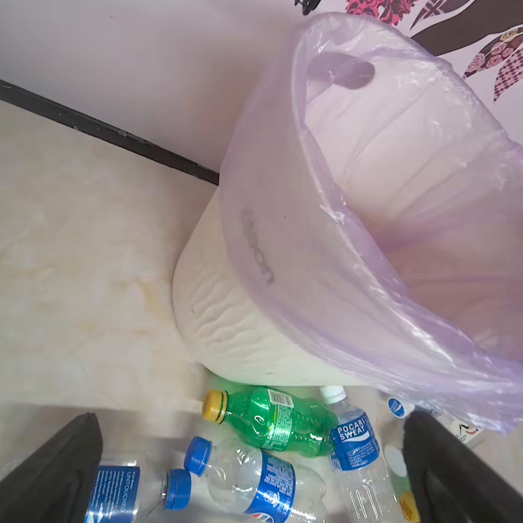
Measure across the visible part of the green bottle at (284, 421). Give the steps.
True span: about 15.5 cm
Edges: (203, 405), (330, 431)
Apparent span = sqrt((330 - 203)^2 + (431 - 405)^2) = 130 px
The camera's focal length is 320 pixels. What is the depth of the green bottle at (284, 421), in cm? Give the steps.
Distance = focal length * true span / apparent span = 320 * 15.5 / 130 = 38.2 cm
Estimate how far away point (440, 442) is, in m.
0.081
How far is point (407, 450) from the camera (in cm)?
9.6
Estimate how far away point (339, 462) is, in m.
0.389
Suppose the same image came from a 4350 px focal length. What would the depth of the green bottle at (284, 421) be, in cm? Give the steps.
Distance = focal length * true span / apparent span = 4350 * 15.5 / 130 = 518.7 cm
